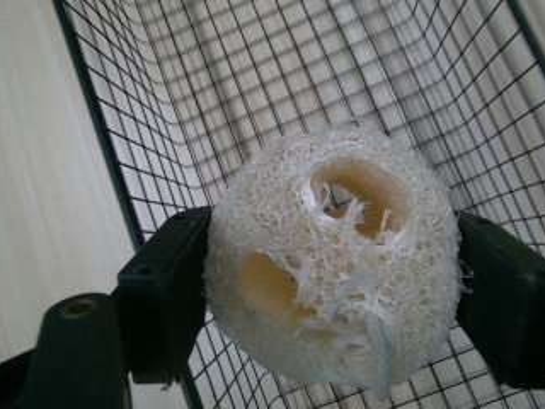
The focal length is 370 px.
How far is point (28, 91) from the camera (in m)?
0.224
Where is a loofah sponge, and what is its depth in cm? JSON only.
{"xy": [332, 276], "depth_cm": 7.1}
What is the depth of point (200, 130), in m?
0.209
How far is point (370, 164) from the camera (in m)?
0.074
